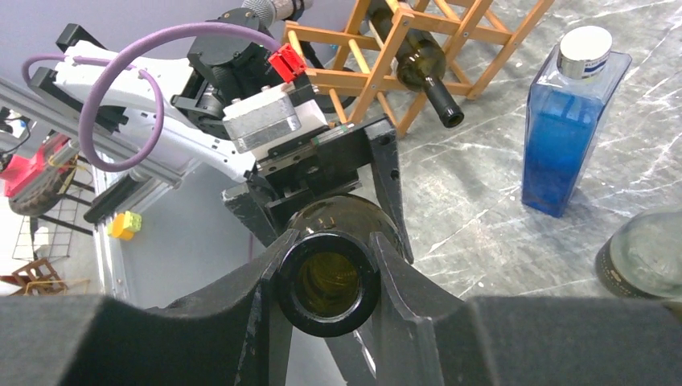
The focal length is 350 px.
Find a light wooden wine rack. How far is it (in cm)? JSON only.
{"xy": [365, 84], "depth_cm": 52.9}
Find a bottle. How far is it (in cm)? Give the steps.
Pixel: (576, 82)
Endpoints: (527, 100), (597, 131)
Size in pixels = √((597 − 527)² + (131 − 100)²) = 77 px
Real size ≈ 6.4 cm
Depth = focal length × real size ÷ size in pixels = 350 × 6.4 ÷ 77 = 29.1 cm
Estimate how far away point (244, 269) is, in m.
0.097
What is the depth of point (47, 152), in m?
1.173
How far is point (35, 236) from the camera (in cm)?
248.5
